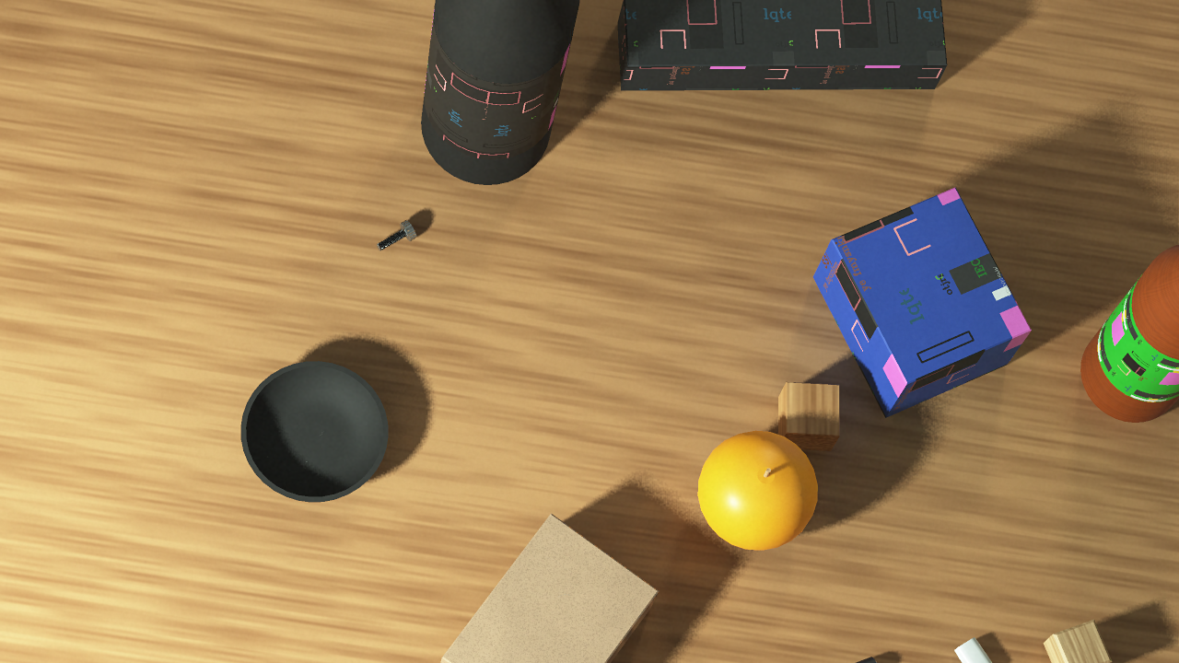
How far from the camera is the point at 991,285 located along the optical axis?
1770mm

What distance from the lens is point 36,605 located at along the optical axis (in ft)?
5.66

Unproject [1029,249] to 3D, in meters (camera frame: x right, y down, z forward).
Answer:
(0.258, -0.048, 1.849)

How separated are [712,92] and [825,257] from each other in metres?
0.14

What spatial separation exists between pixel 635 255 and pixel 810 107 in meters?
0.14

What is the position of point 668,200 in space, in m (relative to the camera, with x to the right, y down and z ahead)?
(0.046, -0.076, 1.837)

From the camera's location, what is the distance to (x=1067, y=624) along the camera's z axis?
177.8 cm

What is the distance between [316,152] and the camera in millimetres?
1826

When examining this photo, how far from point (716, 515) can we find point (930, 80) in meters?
0.31

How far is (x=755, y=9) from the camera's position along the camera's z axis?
1840 millimetres

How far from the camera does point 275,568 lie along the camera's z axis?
1745 millimetres

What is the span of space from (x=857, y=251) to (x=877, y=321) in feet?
0.14

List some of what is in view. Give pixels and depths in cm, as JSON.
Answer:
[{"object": "box", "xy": [780, 44], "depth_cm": 183.5}, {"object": "bolt", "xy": [398, 236], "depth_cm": 180.5}]

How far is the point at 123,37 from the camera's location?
6.027 ft

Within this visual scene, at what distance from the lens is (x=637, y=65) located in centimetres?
182.2
